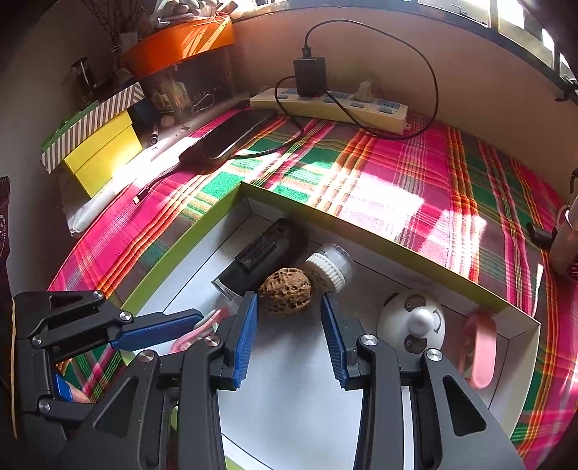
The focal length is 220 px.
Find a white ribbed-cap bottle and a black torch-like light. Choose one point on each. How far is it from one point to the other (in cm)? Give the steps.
White ribbed-cap bottle: pixel (331, 266), depth ~ 12.0 cm
Black torch-like light: pixel (260, 250), depth ~ 13.7 cm
Gap across the image ~ 4.1 cm
Depth gap = 13.7 - 12.0 = 1.7 cm
Straight-line distance = sqrt(gap across the image**2 + depth gap**2) = sqrt(4.1**2 + 1.7**2) = 4.4 cm
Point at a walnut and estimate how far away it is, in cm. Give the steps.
Position in the image: (285, 293)
Edges: (264, 303), (309, 279)
Apparent span = sqrt((309 - 264)**2 + (303 - 279)**2) = 51 px
Physical span ~ 2.8 cm
Depth = focal length * physical span / apparent span = 220 * 2.8 / 51 = 12.1 cm
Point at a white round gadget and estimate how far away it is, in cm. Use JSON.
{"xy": [412, 322], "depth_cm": 9.9}
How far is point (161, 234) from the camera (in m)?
0.193
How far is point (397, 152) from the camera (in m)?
0.223
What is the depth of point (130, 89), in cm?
24.8
